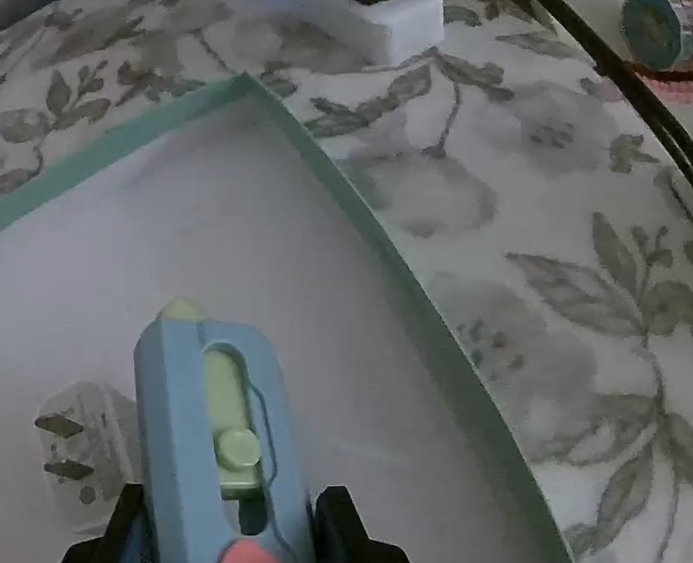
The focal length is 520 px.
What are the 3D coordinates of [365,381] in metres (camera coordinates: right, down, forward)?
(0.006, 0.032, 0.168)

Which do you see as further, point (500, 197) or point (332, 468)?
point (500, 197)

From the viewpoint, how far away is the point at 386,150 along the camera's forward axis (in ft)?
0.722

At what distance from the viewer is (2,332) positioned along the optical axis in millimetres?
184

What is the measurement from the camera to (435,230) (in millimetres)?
199

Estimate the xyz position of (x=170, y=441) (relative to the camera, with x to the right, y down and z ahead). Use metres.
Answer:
(-0.037, 0.034, 0.102)

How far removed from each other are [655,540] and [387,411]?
0.355ft

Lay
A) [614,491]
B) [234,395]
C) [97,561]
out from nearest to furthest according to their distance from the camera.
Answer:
[97,561], [234,395], [614,491]

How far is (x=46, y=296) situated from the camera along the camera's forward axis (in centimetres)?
19.1

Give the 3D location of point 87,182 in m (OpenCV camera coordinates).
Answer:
(-0.111, -0.047, 0.207)

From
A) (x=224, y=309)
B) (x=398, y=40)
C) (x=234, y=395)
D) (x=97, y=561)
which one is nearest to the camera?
(x=97, y=561)

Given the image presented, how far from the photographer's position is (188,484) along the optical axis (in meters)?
0.099

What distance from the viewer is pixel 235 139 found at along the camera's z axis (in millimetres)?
220

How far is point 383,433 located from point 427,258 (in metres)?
0.067

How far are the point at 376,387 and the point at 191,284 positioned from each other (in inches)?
3.10

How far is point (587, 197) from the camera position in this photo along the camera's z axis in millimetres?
205

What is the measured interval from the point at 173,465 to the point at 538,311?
0.449ft

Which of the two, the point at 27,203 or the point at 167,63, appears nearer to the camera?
the point at 27,203

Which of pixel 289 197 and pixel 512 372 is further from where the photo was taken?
pixel 289 197

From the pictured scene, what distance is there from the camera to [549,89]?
0.239 metres

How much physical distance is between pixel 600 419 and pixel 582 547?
43 mm

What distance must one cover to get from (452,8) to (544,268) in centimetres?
17.7

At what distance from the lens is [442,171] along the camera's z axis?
213 millimetres
